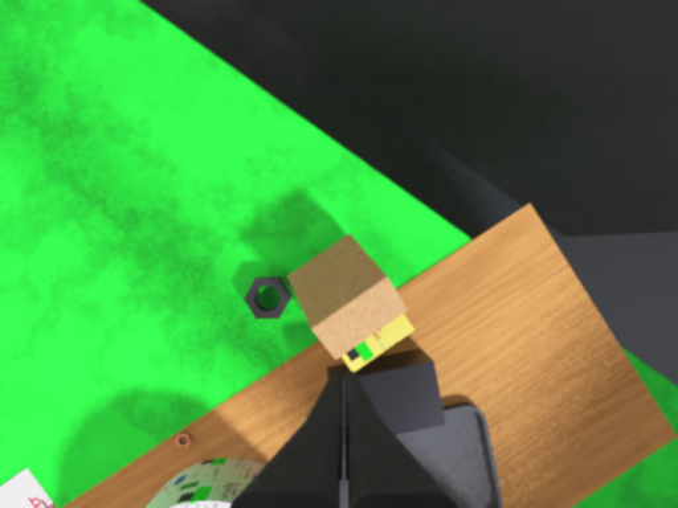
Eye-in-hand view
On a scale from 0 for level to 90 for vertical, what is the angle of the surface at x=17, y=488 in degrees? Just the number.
0
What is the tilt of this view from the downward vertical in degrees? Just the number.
2
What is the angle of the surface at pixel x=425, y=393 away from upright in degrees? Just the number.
90
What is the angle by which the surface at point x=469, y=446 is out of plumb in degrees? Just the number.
90
